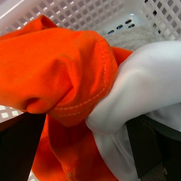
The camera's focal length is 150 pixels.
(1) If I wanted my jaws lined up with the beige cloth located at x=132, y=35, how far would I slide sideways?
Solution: Right by 6.8 cm.
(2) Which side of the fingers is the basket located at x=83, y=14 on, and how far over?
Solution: Left by 0.5 cm.
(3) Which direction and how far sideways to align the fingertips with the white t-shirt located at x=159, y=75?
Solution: Right by 4.8 cm.
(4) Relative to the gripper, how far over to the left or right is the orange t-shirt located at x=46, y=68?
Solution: Left by 2.0 cm.
